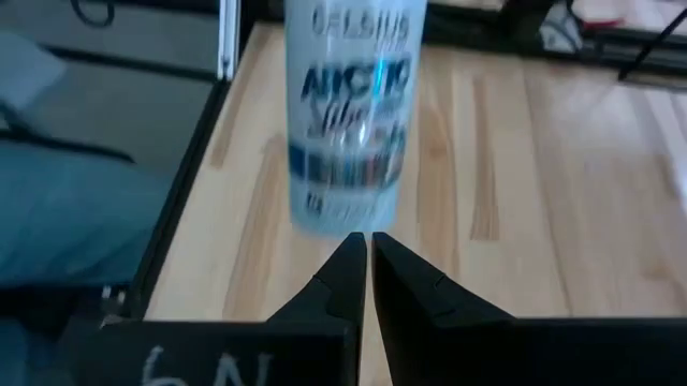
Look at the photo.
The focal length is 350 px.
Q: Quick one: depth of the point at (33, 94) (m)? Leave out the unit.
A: 0.542
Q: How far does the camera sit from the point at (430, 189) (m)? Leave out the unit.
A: 0.372
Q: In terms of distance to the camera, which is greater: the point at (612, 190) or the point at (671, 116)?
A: point at (671, 116)
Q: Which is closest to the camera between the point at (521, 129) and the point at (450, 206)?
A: point at (450, 206)
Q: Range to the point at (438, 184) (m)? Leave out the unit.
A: 0.376
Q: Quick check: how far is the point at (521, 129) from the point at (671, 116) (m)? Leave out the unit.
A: 0.210
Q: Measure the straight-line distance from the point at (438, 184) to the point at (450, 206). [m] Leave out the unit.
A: 0.027
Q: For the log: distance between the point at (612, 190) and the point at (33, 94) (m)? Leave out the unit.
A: 0.814
